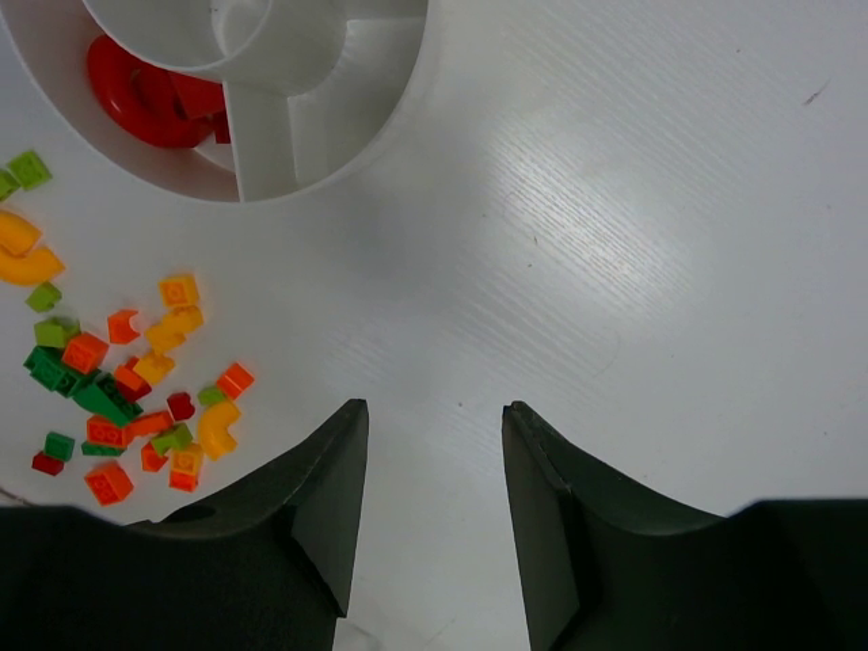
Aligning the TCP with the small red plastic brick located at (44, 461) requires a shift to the left.
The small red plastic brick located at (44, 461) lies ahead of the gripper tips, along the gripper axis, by 0.08 m.
